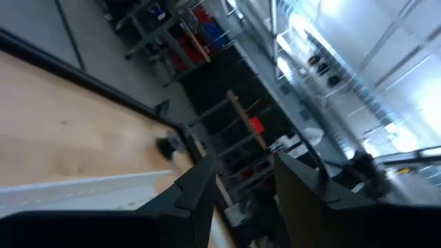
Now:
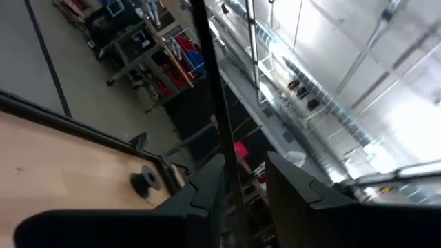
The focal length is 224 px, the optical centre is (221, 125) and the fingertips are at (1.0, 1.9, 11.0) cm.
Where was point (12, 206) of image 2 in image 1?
[57, 153]
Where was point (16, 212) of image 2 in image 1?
[60, 159]
